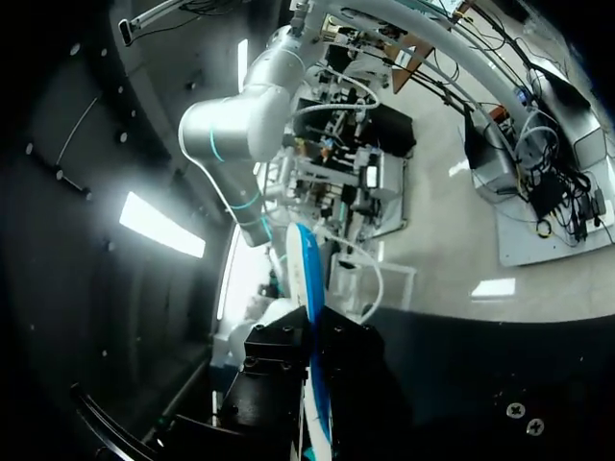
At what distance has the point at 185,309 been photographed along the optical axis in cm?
357.7

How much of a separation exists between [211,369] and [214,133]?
77.22 inches

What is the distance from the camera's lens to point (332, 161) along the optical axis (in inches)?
89.89

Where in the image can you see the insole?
[310,288]

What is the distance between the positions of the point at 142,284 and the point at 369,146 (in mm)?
3571

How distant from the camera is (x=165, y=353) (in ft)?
8.613

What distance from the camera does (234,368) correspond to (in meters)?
1.447

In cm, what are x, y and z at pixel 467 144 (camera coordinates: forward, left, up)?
(56.3, -60.5, 35.8)

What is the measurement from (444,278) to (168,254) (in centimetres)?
376.8

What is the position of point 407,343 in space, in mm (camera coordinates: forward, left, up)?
(397, -226, -256)

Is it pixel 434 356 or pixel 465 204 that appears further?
pixel 465 204

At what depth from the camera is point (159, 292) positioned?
2641mm

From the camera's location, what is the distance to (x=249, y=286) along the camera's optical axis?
16.118 ft

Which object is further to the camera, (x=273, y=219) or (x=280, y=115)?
(x=273, y=219)

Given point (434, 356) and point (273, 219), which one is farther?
point (273, 219)

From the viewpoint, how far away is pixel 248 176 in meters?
0.421

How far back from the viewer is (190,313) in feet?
12.372

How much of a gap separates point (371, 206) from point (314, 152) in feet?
3.169
